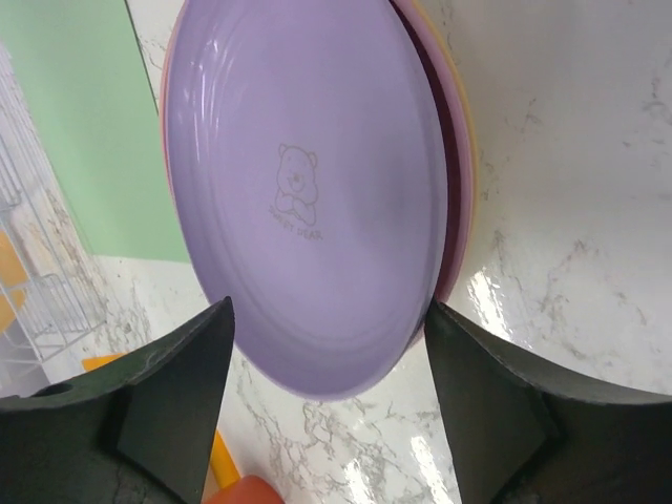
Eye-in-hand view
Only counting the approach direction, the lilac plate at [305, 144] is forward of the fingertip plane by 83 millimetres.
Laterally, the lilac plate lies away from the gripper tips by 11 millimetres to the left.
